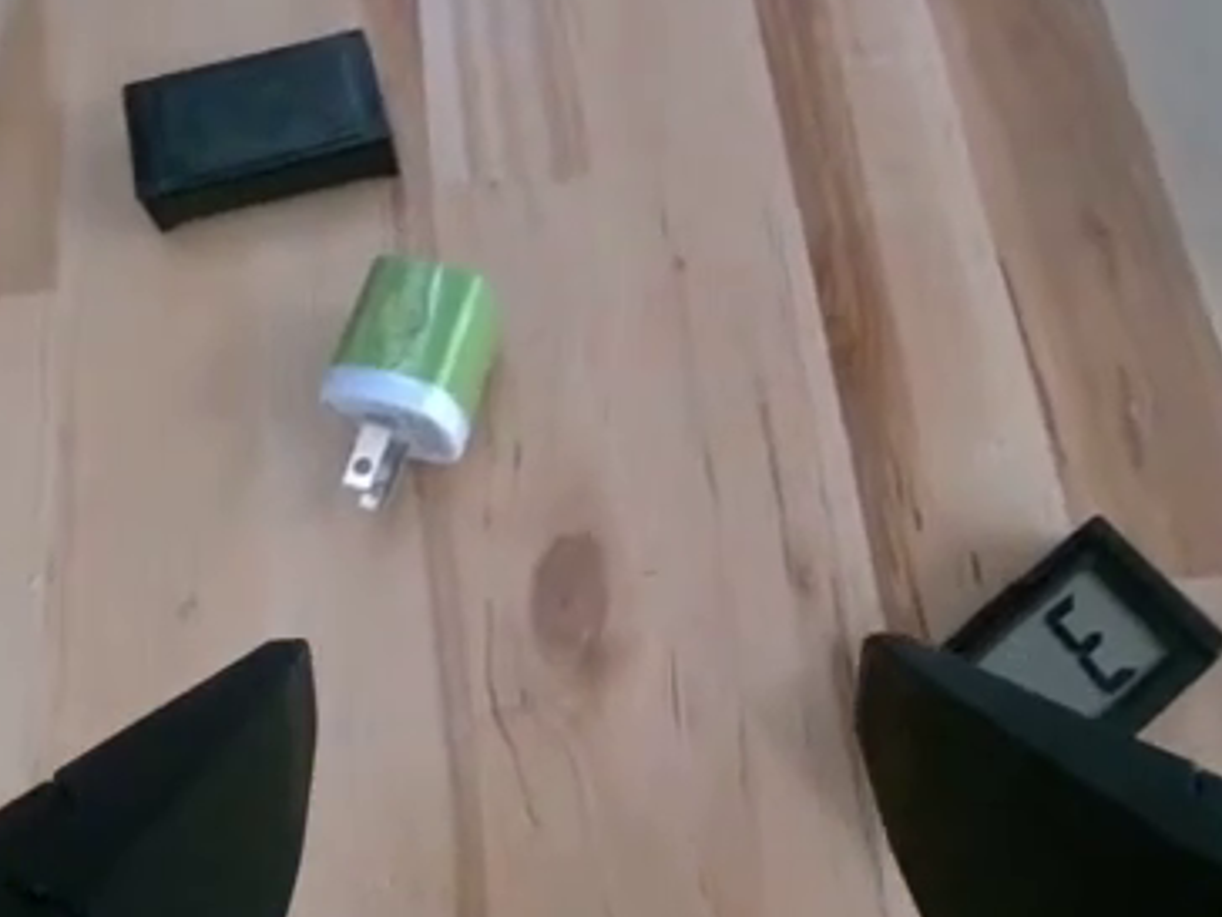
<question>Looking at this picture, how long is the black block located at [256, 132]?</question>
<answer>About 0.060 m.</answer>
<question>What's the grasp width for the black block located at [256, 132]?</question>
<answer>About 0.036 m.</answer>
